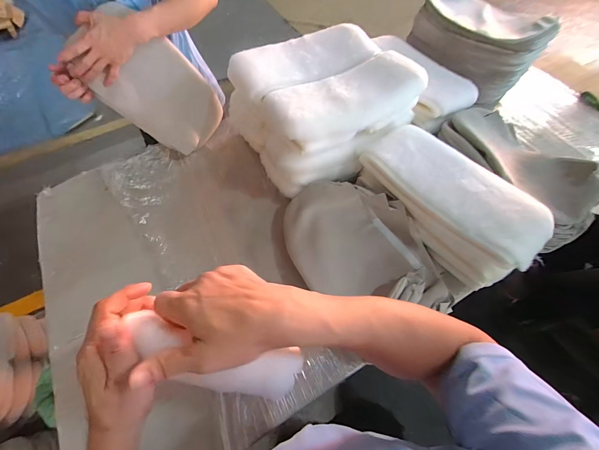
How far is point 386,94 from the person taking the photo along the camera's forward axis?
79.8 cm

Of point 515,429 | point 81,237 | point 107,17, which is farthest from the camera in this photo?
point 81,237

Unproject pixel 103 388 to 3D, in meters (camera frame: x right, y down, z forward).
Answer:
(-0.178, 0.148, 0.260)

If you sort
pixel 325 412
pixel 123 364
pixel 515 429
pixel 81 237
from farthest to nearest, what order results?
pixel 325 412 > pixel 81 237 > pixel 123 364 > pixel 515 429

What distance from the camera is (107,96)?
779mm

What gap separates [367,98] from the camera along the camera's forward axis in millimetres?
771

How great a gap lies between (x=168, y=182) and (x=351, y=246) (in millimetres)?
659

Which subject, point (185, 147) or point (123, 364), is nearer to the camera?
point (123, 364)

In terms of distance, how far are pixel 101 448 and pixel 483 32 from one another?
53.99 inches

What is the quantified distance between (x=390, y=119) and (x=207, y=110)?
1.961ft

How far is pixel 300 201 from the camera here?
0.834m

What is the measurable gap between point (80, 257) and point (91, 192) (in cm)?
24.2

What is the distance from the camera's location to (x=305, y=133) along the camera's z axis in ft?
2.473

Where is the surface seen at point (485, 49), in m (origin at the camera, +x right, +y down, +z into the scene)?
(0.643, -0.604, 0.991)

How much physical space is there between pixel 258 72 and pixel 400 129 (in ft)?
1.442

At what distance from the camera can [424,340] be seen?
11.81 inches

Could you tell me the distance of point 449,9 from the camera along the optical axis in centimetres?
104.9

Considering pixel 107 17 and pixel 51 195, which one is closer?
pixel 107 17

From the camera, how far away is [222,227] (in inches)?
35.11

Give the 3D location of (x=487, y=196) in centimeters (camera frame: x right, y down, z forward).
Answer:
(45.6, -7.0, 69.7)

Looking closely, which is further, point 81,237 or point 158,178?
point 158,178

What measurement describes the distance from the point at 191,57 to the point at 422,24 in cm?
90.1

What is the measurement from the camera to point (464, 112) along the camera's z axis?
3.241ft
